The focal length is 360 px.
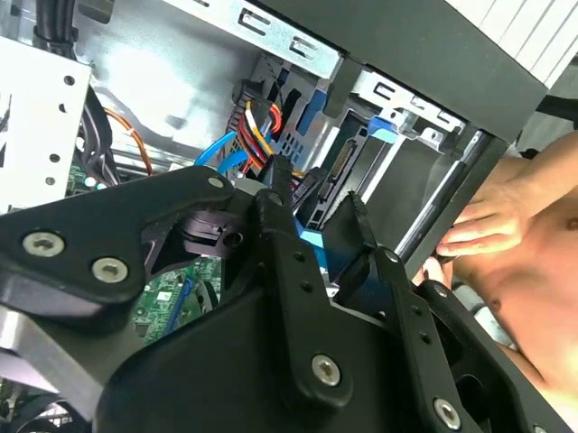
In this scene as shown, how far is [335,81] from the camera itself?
0.153 meters

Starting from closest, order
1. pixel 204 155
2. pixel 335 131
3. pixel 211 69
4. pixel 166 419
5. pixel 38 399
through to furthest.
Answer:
pixel 166 419, pixel 335 131, pixel 204 155, pixel 211 69, pixel 38 399

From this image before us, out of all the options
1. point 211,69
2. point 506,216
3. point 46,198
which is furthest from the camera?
point 506,216

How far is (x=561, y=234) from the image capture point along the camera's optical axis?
2.198 ft

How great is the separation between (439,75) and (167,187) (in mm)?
138

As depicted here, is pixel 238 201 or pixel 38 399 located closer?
pixel 238 201

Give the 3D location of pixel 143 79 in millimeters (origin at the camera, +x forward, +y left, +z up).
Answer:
(276, 112, 105)

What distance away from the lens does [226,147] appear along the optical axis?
11.73 inches

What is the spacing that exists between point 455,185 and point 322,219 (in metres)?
0.085

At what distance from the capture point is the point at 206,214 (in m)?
0.106

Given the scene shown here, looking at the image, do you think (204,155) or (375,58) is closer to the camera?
(375,58)

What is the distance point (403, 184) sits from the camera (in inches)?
10.14

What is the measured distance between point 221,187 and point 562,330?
2.488 ft

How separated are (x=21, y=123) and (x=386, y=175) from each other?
0.763 ft

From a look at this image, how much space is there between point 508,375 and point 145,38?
11.45 inches

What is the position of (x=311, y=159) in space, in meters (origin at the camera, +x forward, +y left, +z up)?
(0.206, -0.014, 0.032)

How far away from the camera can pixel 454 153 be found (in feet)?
0.676

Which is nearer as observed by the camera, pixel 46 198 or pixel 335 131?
pixel 46 198

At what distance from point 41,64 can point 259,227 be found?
9.1 cm

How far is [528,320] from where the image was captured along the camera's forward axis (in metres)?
0.676

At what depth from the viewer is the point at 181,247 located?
0.103m

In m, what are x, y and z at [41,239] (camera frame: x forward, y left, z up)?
(0.064, 0.044, -0.004)

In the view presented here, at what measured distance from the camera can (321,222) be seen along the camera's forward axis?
0.715ft
